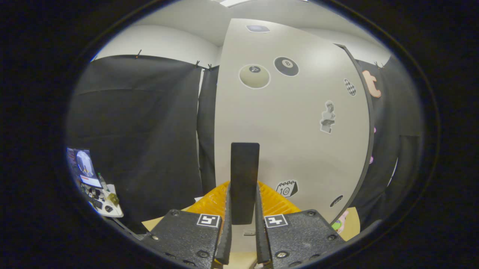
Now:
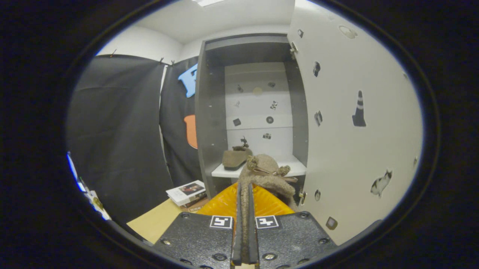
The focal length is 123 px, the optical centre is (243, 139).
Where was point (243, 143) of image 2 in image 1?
hidden
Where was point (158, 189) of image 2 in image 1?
[186, 191]
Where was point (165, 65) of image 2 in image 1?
[202, 68]
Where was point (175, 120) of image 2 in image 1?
[211, 126]
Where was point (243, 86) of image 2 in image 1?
hidden
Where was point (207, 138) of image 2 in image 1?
hidden
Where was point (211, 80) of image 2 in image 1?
hidden
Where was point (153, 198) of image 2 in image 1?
[179, 199]
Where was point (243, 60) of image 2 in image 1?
hidden
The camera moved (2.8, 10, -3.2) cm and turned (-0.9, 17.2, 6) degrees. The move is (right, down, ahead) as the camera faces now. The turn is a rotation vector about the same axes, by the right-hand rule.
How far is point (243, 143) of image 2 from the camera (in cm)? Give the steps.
Match in image 1: hidden, so can't triangulate
Depth by eye ≈ 65.5 cm
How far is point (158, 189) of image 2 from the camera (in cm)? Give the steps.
Match in image 1: (186, 191)
Lens distortion: too large to triangulate
Depth by eye ≈ 80.1 cm
